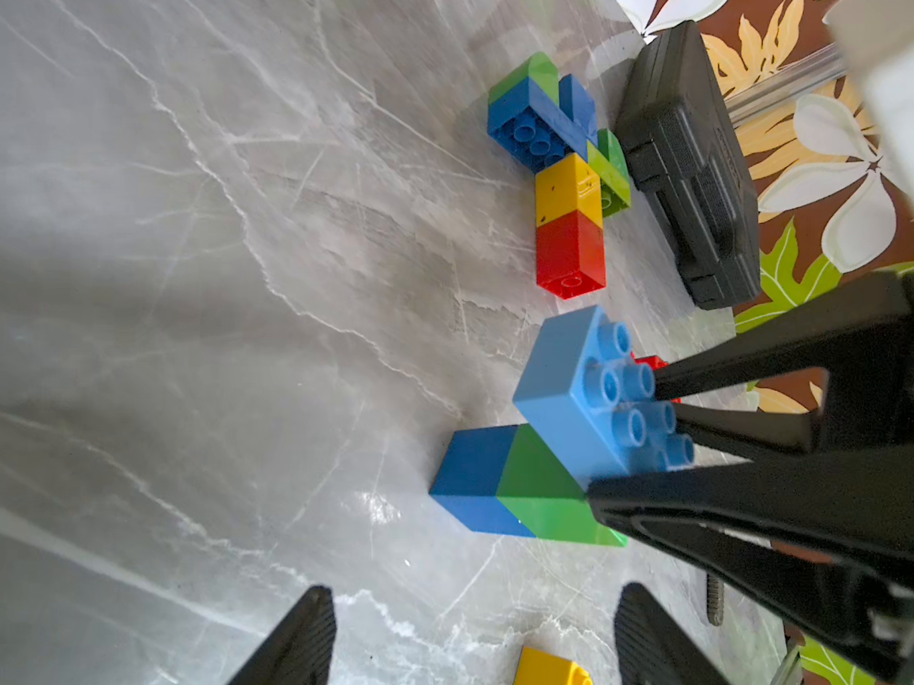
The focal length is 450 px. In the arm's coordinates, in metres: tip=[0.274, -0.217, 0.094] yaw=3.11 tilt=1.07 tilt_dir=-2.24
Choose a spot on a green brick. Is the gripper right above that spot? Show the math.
Green brick: pixel (538, 488)
Where the gripper would land: (292, 577)
Gap right in the picture ~ 0.058 m
Gap up in the picture ~ 0.026 m
Picture right, in the arm's axes = (cos(yaw), sin(yaw)) = (cos(3.11), sin(3.11)) = (-1.000, 0.032)
Picture up, in the arm's axes = (-sin(yaw), cos(yaw)) = (-0.032, -1.000)
Move = gap right * picture right + gap up * picture up = 0.058 * (-1.000, 0.032) + 0.026 * (-0.032, -1.000) = (-0.059, -0.024) m
New position = tip + move = (0.274, -0.217) + (-0.059, -0.024) = (0.215, -0.241) m
Distance to move = sqrt((-0.059)**2 + (-0.024)**2) = 0.064 m
Lined up (within 0.02 m)? 0.064 >= 0.02, so no
